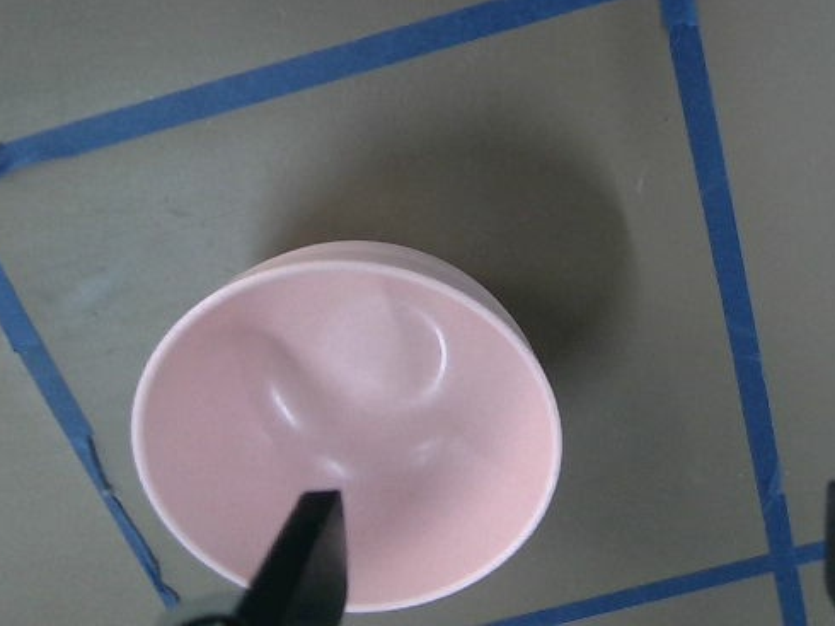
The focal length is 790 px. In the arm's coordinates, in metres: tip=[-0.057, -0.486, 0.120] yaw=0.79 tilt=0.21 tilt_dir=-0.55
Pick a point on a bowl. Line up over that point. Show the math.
Bowl: at (357, 369)
Where the gripper would land: (542, 291)
Gap right in the picture: about -0.064 m
Gap up in the picture: about -0.025 m
Picture right, in the arm's axes = (cos(yaw), sin(yaw)) = (cos(0.79), sin(0.79)) = (0.704, 0.710)
Picture up, in the arm's axes = (-sin(yaw), cos(yaw)) = (-0.710, 0.704)
Move = gap right * picture right + gap up * picture up = -0.064 * (0.704, 0.710) + (-0.025) * (-0.710, 0.704) = (-0.027, -0.063) m
Goal = tip + move = (-0.057, -0.486) + (-0.027, -0.063) = (-0.084, -0.549) m
Length of the move = sqrt((-0.027)^2 + (-0.063)^2) = 0.069 m
Lined up already (within 0.02 m)? 0.069 >= 0.02, so no
